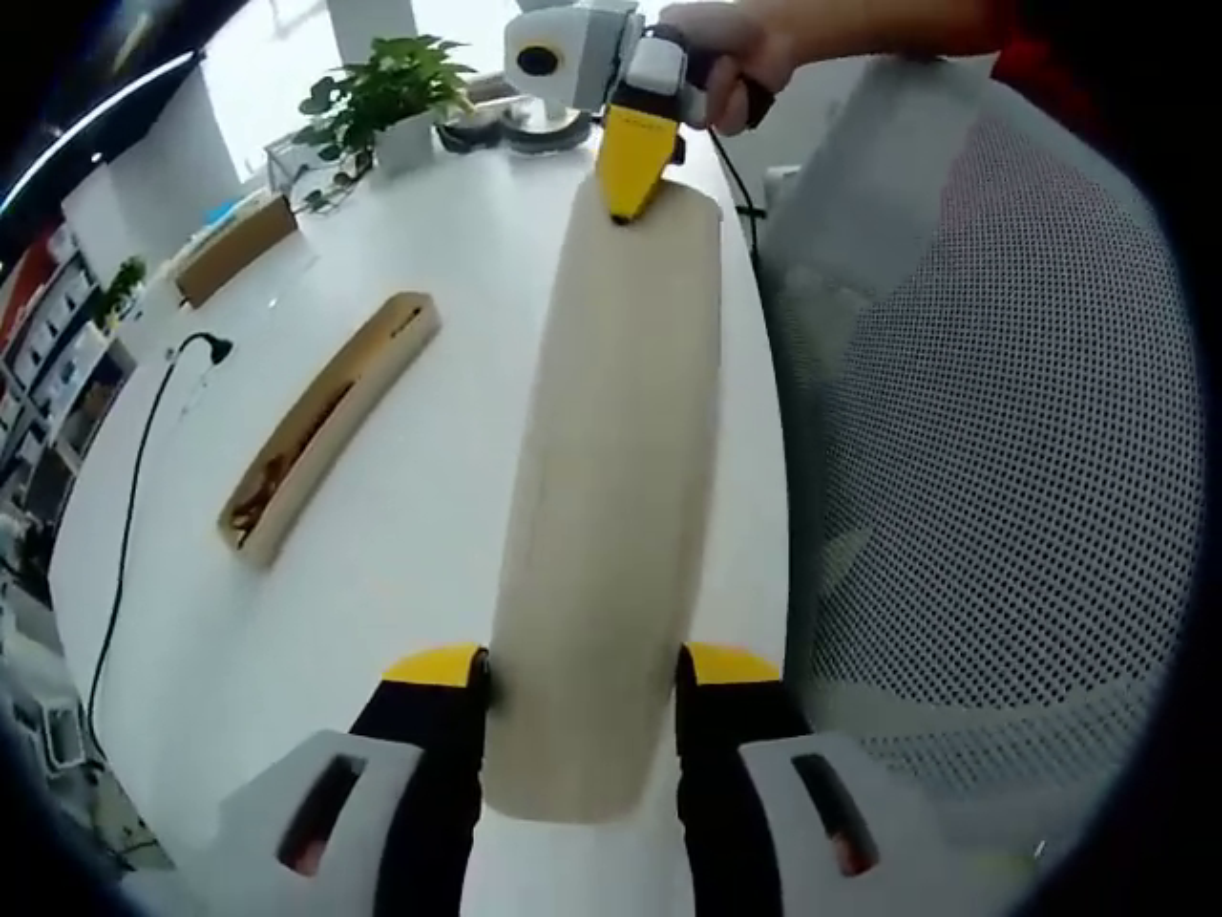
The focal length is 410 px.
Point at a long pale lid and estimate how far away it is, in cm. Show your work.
Position in the image: (615, 478)
Edges: (514, 488), (707, 517)
Size in pixels = √((707 − 514)² + (517 − 488)²) = 195 px
Actual size ≈ 5.6 cm
Distance from the camera = focal length × actual size / size in pixels = 410 × 5.6 / 195 = 11.8 cm
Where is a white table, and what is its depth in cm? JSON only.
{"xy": [438, 516], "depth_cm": 20.5}
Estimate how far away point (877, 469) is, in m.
0.169
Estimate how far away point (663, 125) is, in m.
0.109
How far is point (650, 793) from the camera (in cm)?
12.8
